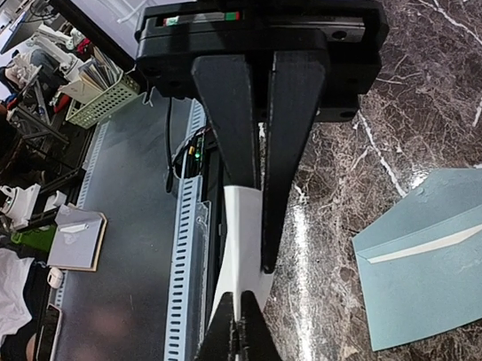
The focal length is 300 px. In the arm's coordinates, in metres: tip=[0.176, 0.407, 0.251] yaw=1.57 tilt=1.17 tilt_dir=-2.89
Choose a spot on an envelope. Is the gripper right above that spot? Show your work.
Envelope: at (449, 255)
Where the gripper would land: (359, 323)
Offset right in the image: about 0.105 m
Offset up in the image: about 0.047 m
Image right, in the arm's axes = (cos(yaw), sin(yaw)) = (cos(1.57), sin(1.57)) = (0.001, 1.000)
Image up, in the arm's axes = (-sin(yaw), cos(yaw)) = (-1.000, 0.001)
Move = offset right * image right + offset up * image up = 0.105 * (0.001, 1.000) + 0.047 * (-1.000, 0.001) = (-0.047, 0.105) m
Goal = tip + move = (0.176, 0.407) + (-0.047, 0.105) = (0.129, 0.512) m
Length of the move = sqrt((-0.047)^2 + 0.105^2) = 0.115 m
Lined up (within 0.02 m)? 0.115 >= 0.02, so no
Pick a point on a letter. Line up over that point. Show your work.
Letter: at (239, 241)
Where the gripper would land: (359, 323)
Offset right in the image: about 0.009 m, ignoring height (the point only appears left of the landing spot because of the viewpoint)
Offset up in the image: about 0.017 m
Image right, in the arm's axes = (cos(yaw), sin(yaw)) = (cos(1.57), sin(1.57)) = (0.001, 1.000)
Image up, in the arm's axes = (-sin(yaw), cos(yaw)) = (-1.000, 0.001)
Move = offset right * image right + offset up * image up = 0.009 * (0.001, 1.000) + 0.017 * (-1.000, 0.001) = (-0.017, 0.009) m
Goal = tip + move = (0.176, 0.407) + (-0.017, 0.009) = (0.159, 0.416) m
Length of the move = sqrt((-0.017)^2 + 0.009^2) = 0.019 m
Lined up before the move (within 0.02 m)? 0.019 < 0.02, so yes
